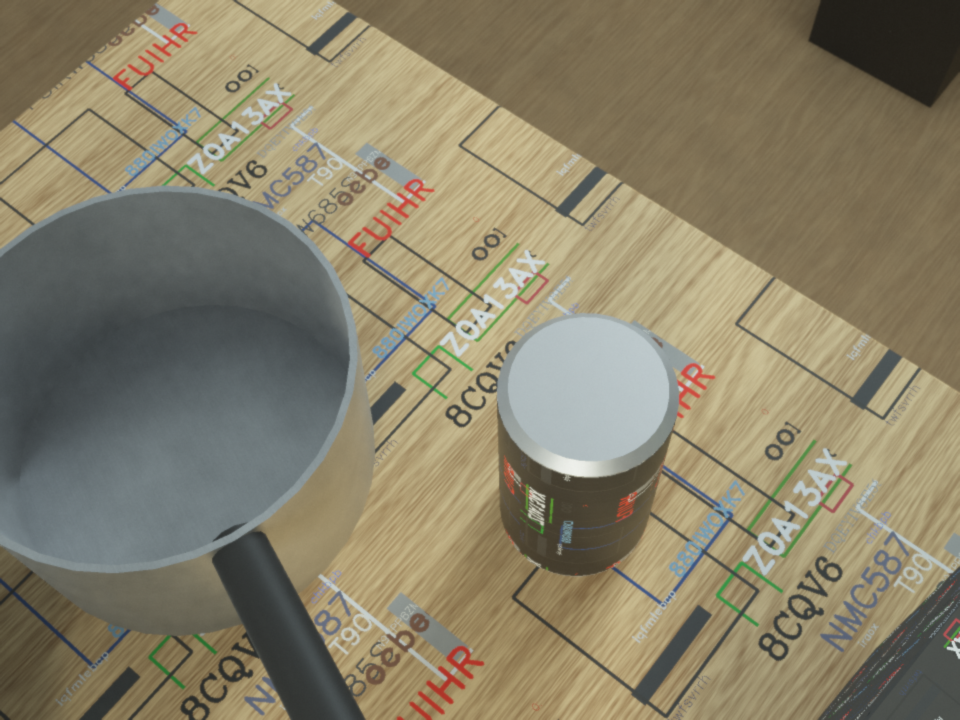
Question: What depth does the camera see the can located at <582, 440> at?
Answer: 43 centimeters

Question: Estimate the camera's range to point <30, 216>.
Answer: 63 centimeters

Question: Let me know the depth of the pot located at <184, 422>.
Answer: 57 centimeters

